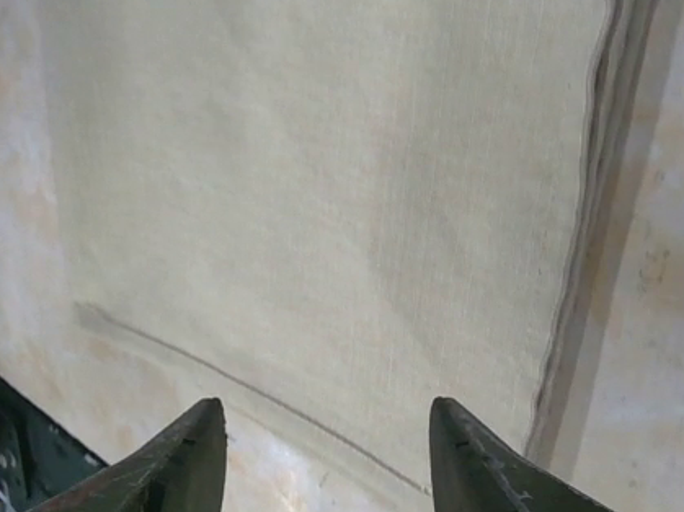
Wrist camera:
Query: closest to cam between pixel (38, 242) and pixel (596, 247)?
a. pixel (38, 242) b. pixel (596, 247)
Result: b.
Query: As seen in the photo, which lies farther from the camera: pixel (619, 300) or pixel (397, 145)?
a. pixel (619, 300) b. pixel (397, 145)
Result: b.
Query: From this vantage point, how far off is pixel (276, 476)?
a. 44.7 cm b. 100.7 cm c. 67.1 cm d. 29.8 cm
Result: d.
